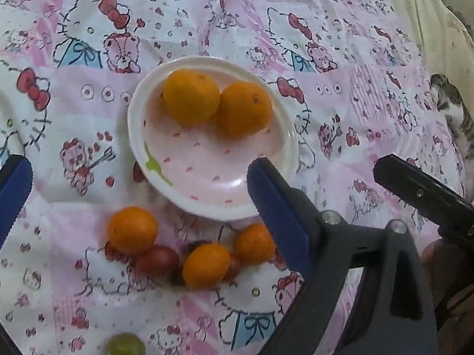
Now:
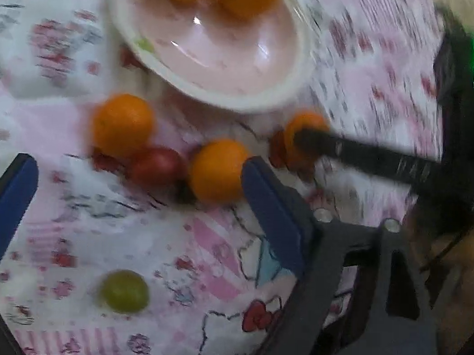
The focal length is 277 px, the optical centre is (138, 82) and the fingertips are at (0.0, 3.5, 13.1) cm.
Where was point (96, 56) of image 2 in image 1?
[113, 172]
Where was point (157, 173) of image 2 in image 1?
[157, 263]
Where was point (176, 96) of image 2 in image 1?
[176, 208]
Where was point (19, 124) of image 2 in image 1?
[51, 223]
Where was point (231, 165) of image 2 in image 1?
[217, 259]
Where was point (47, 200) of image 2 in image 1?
[70, 281]
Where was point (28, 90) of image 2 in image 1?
[58, 196]
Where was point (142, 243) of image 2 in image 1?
[142, 313]
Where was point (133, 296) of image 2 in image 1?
[132, 351]
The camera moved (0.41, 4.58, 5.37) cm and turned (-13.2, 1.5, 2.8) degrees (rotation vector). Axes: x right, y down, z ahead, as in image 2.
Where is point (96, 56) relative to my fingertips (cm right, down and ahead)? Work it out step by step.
In image 1: (113, 172)
Lens distortion: too large to triangulate
Depth ≈ 20.5 cm
Right of the camera = (x - centre x) * depth / focal length = (96 - 138) * 20.5 / 277 = -3.1 cm
Down from the camera = (y - centre y) * depth / focal length = (56 - 82) * 20.5 / 277 = -1.9 cm
From the fingertips = (right, down, depth) - fingertips = (-3.1, -1.9, 20.5) - (0.0, 3.5, 13.1) = (-3.1, -5.4, 7.4) cm
Is that point where the fingertips would close? no
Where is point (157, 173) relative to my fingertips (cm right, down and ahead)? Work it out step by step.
In image 1: (157, 263)
Lens distortion: too large to triangulate
Depth ≈ 17.4 cm
Right of the camera ≈ 1.3 cm
Down from the camera ≈ 5.9 cm
From the fingertips = (right, down, depth) - fingertips = (1.3, 5.9, 17.4) - (0.0, 3.5, 13.1) = (1.3, 2.4, 4.3) cm
Is that point where the fingertips would close? no
